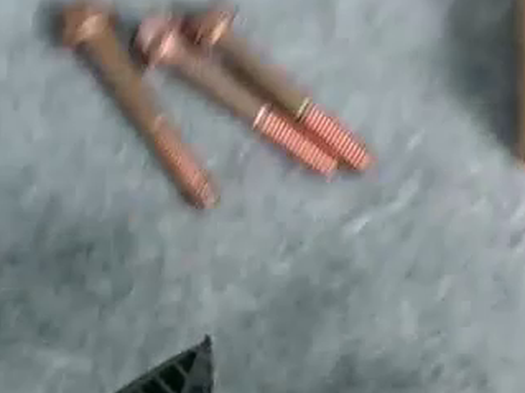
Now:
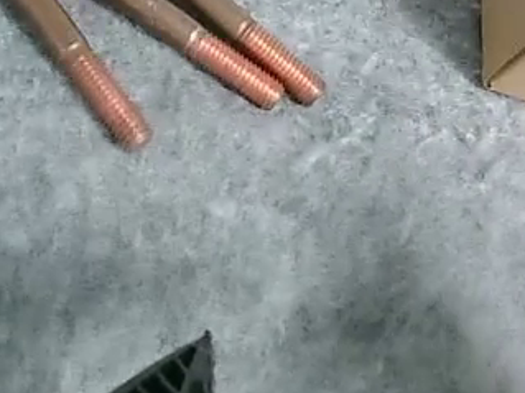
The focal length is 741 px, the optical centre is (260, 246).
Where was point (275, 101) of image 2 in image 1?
[330, 171]
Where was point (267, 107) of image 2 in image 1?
[323, 176]
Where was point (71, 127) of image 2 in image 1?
[151, 189]
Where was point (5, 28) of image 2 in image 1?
[99, 102]
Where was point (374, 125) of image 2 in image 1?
[418, 195]
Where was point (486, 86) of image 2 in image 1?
[522, 162]
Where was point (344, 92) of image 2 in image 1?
[392, 165]
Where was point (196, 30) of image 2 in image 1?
[263, 106]
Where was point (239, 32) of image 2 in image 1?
[300, 109]
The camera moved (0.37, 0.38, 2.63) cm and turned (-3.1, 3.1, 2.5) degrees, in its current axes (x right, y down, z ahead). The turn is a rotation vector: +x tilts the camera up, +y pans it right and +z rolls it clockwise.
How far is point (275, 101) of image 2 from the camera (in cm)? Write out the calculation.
In image 1: (330, 171)
Lens distortion: small
With the camera's turn undone = (330, 171) rotated by (3.1, -3.1, -2.5) degrees = (286, 128)
Shift in y = 128 - 101 = 27 px
Pixels from centre = 128 - 246 = -118 px
Depth = (focal length * move down - pixels from centre * move ahead) / shift = (741 * 0.38 - (-118) * 2.63) / 27 = (281.58 - (-310.34)) / 27 = 591.92 / 27 = 21.9 cm
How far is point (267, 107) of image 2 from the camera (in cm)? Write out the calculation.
In image 1: (323, 176)
Lens distortion: small
With the camera's turn undone = (323, 176) rotated by (3.1, -3.1, -2.5) degrees = (279, 134)
Shift in y = 134 - 107 = 27 px
Pixels from centre = 134 - 246 = -112 px
Depth = (focal length * move down - pixels from centre * move ahead) / shift = (741 * 0.38 - (-112) * 2.63) / 27 = (281.58 - (-294.56)) / 27 = 576.14 / 27 = 21.3 cm
